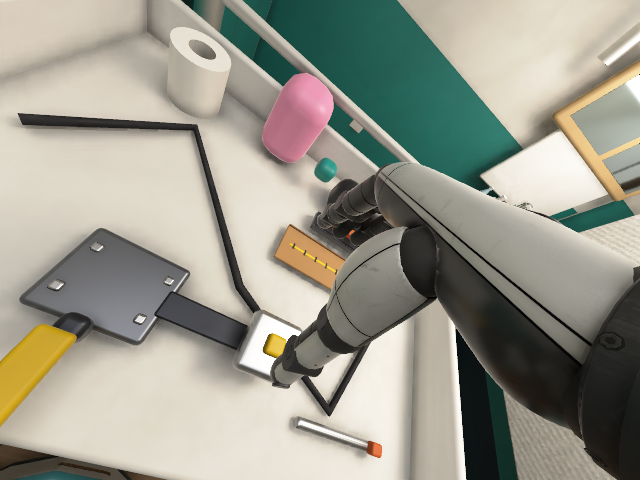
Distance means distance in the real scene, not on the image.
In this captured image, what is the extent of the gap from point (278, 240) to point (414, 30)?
5.009ft

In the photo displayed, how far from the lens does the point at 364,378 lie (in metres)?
0.507

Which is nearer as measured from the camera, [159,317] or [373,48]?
[159,317]

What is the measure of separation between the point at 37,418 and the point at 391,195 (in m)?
0.442

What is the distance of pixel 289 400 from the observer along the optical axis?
409 millimetres

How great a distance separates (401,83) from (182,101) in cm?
147.0

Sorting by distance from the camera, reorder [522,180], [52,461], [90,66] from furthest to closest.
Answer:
[522,180] → [52,461] → [90,66]

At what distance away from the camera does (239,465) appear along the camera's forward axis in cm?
34.0

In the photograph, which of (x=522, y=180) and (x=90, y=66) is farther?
(x=522, y=180)

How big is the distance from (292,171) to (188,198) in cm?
28.0

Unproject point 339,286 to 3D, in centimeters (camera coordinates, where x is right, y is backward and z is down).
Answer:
(1.0, -12.0, 2.4)

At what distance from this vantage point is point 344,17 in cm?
133.8

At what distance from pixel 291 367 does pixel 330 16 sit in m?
1.822

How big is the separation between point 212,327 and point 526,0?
188.4cm

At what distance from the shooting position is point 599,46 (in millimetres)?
1169

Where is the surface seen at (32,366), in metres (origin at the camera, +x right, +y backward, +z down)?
(-0.269, -0.219, 0.118)

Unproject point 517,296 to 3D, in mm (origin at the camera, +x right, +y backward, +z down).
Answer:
(55, -65, 16)

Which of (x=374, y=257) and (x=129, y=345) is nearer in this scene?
(x=374, y=257)

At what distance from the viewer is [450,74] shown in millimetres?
1403

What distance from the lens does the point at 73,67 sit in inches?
17.16

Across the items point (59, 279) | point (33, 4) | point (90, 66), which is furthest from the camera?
point (90, 66)

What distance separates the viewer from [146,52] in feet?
1.762

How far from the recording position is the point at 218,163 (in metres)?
0.523
